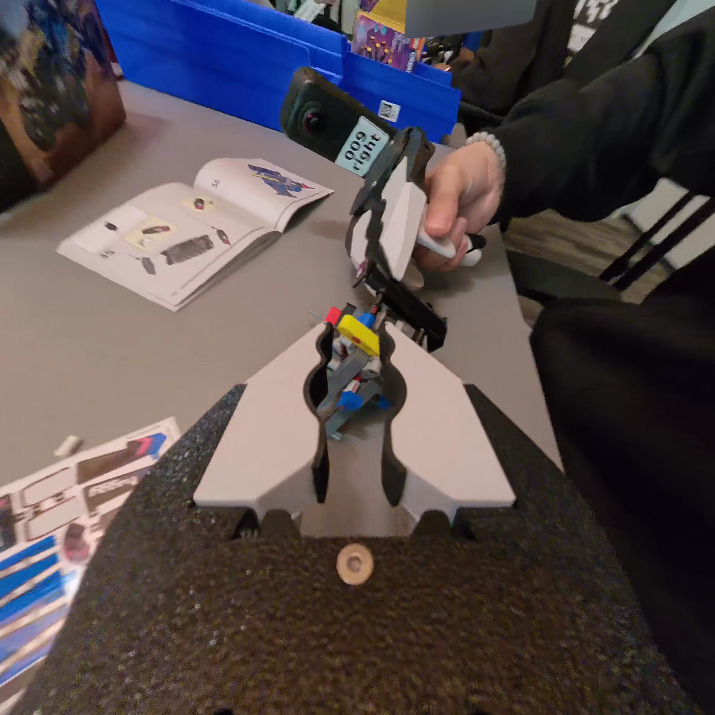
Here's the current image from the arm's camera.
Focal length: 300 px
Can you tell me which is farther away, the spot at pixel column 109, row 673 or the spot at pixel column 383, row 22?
the spot at pixel column 383, row 22
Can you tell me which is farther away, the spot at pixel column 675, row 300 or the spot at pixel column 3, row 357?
the spot at pixel column 675, row 300
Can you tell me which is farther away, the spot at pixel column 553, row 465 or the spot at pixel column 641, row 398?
the spot at pixel column 641, row 398
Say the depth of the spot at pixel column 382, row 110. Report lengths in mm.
664 mm
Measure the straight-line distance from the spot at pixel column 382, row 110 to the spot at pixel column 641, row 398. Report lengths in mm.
747 mm
